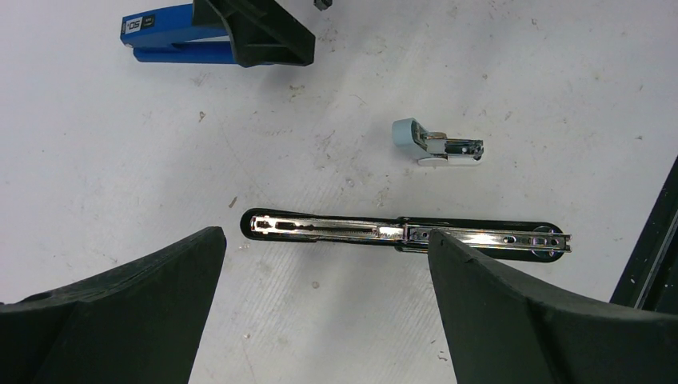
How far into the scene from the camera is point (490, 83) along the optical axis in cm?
33.8

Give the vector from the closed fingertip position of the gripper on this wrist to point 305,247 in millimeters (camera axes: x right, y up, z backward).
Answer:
(-25, -31, -174)

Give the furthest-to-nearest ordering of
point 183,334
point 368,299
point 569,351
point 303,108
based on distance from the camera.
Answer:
point 303,108 > point 368,299 > point 183,334 > point 569,351

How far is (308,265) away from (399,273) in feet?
0.277

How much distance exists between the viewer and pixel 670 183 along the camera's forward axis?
1.057 ft

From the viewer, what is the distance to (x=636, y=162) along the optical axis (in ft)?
1.065

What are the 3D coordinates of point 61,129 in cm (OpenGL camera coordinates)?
(-27.7, 6.7, -34.4)

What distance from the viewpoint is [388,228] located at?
0.983 ft

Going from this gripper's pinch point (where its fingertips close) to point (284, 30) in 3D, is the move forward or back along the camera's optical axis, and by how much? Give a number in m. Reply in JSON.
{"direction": "forward", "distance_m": 0.074}

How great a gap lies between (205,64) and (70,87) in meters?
0.141

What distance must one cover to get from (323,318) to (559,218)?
238mm

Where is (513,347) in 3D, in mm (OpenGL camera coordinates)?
(39, -34, -76)

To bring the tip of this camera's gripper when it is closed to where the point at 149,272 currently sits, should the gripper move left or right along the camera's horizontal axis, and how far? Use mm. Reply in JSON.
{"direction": "left", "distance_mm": 45}

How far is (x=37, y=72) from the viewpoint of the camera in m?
0.352

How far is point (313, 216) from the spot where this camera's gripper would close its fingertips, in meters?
0.157

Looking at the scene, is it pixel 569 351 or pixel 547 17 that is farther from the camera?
pixel 547 17

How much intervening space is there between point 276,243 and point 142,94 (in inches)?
8.03

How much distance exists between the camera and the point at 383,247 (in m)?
0.321

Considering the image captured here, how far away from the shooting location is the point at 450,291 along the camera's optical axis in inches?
4.68

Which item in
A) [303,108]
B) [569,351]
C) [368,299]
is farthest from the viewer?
[303,108]

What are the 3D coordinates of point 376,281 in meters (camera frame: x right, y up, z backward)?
(0.036, -0.078, -0.318)

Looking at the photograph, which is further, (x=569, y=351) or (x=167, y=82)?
(x=167, y=82)

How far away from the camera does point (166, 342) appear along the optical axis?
100mm

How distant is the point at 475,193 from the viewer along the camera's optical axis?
32.5cm

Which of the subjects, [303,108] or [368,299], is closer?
[368,299]

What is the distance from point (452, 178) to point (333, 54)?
16.9 cm

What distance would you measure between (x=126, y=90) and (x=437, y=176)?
32.2 cm
